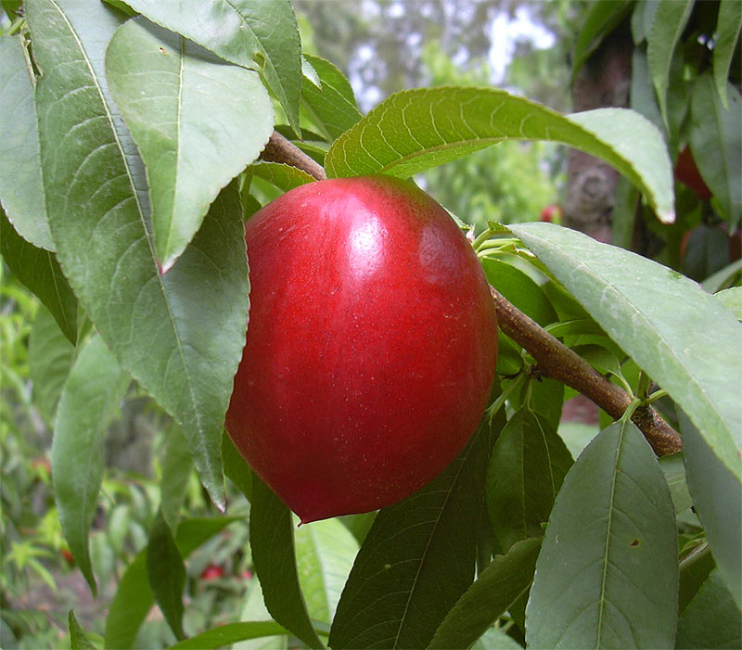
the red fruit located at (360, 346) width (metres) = 0.070
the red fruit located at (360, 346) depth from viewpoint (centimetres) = 24.6
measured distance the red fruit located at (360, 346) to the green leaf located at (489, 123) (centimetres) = 5.1
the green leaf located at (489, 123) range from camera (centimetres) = 24.4
